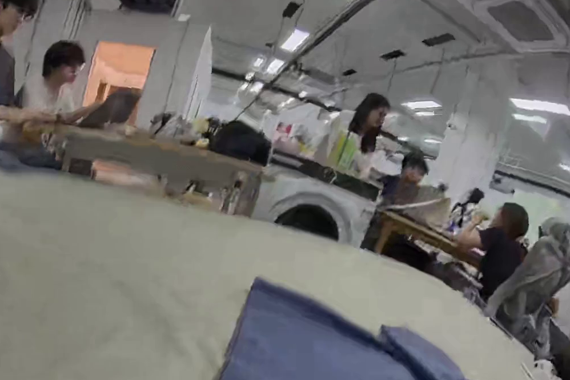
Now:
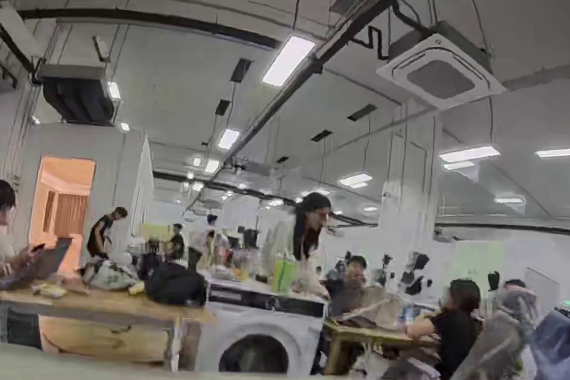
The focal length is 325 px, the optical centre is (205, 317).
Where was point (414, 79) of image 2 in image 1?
[495, 14]
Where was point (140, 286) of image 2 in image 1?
[204, 142]
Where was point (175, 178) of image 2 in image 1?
[233, 76]
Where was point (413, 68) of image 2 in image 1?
[494, 3]
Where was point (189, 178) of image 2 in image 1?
[249, 78]
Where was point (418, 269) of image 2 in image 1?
[472, 203]
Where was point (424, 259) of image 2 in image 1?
[480, 194]
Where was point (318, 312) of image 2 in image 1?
[372, 196]
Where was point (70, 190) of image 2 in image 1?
[123, 81]
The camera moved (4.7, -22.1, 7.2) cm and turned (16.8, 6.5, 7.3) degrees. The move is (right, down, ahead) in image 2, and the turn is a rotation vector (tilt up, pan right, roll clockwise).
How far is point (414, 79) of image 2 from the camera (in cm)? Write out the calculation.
Match in image 1: (495, 14)
Lens distortion: too large to triangulate
Estimated depth ~ 234.6 cm
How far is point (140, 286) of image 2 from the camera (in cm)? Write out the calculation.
Match in image 1: (204, 142)
Lens distortion: too large to triangulate
Estimated depth ~ 140.2 cm
